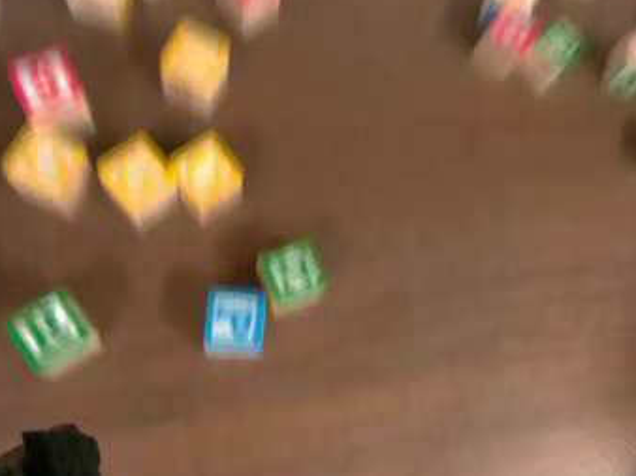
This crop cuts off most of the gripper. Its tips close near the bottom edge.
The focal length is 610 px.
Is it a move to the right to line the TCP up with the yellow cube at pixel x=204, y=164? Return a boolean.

False

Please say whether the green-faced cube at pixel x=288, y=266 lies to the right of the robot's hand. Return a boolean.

False

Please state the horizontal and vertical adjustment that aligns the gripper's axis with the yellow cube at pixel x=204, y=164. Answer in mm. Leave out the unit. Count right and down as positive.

-111, 42

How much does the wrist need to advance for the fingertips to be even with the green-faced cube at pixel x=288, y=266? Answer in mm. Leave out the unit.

234

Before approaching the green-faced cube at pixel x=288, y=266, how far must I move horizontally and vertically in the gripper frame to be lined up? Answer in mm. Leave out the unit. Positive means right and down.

-62, 94

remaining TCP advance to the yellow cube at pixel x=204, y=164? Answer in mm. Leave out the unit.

259

